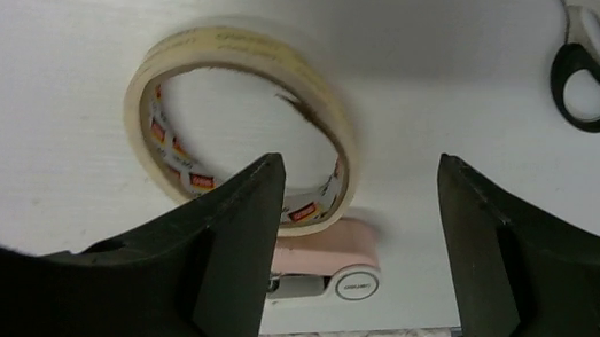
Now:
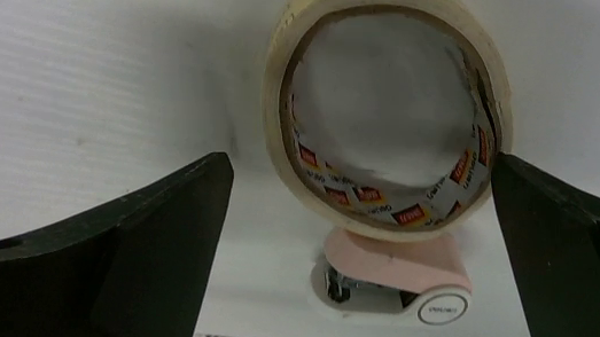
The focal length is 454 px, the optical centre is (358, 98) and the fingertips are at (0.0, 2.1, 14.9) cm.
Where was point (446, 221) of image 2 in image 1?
[331, 212]
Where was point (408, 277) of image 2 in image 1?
[317, 264]
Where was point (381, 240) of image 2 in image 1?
[282, 236]
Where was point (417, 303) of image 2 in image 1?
[331, 284]
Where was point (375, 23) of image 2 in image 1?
[230, 73]
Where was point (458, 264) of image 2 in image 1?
[360, 245]
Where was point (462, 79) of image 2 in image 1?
[299, 114]
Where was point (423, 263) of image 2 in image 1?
[324, 249]
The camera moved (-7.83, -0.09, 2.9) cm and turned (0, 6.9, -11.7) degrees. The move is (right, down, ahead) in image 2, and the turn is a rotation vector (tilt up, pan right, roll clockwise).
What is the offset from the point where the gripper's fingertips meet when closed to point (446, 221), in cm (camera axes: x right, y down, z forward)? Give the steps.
In image 1: (331, 212)
Lens distortion: small
Corrected for the turn = (331, 212) rotated by (0, -6.9, 11.7) degrees = (253, 200)
Shift in x = 253 - 446 = -193 px
Pixels from centre = 253 - 358 = -105 px
Depth = (focal length · move right - pixels from centre · move ahead) / shift = (454 · (-7.83) - (-105) · 2.9) / (-193) = (-3554.82 - (-304.5)) / (-193) = -3250.32 / (-193) = 16.8 cm
Right of the camera = (x - centre x) · depth / focal length = (446 - 358) · 16.8 / 454 = 3.3 cm
Down from the camera = (y - centre y) · depth / focal length = (221 - 98) · 16.8 / 454 = 4.6 cm
From the fingertips = (right, down, depth) - fingertips = (3.3, 4.6, 16.8) - (0.0, 2.1, 14.9) = (3.3, 2.5, 1.9) cm
Between the fingers? no
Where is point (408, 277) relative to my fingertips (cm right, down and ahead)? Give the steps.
In image 1: (317, 264)
Lens distortion: small
Corrected for the turn = (317, 264) rotated by (0, -6.9, 11.7) degrees = (227, 250)
Shift in x = 227 - 408 = -181 px
Pixels from centre = 227 - 358 = -131 px
Depth = (focal length · move right - pixels from centre · move ahead) / shift = (454 · (-7.83) - (-131) · 2.9) / (-181) = (-3554.82 - (-379.9)) / (-181) = -3174.92 / (-181) = 17.5 cm
Right of the camera = (x - centre x) · depth / focal length = (408 - 358) · 17.5 / 454 = 1.9 cm
Down from the camera = (y - centre y) · depth / focal length = (277 - 98) · 17.5 / 454 = 6.9 cm
From the fingertips = (right, down, depth) - fingertips = (1.9, 6.9, 17.5) - (0.0, 2.1, 14.9) = (1.9, 4.8, 2.6) cm
Between the fingers? no
